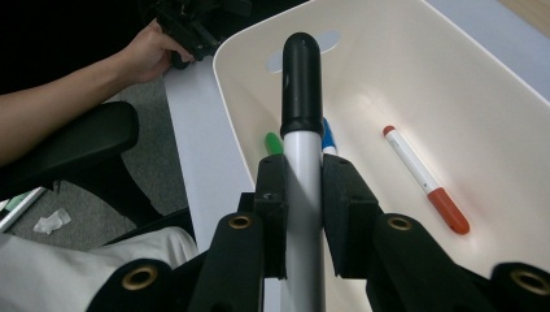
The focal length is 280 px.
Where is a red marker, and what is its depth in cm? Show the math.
Location: (441, 202)
Endpoints: (386, 127), (465, 233)
Size in the image = √((465 - 386)² + (233 - 127)²) = 132 px
Physical size ≈ 13.2 cm
Depth = focal length · physical size / size in the image = 280 · 13.2 / 132 = 28.0 cm
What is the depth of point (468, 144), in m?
0.25
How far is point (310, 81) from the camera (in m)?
0.11
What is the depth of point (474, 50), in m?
0.20
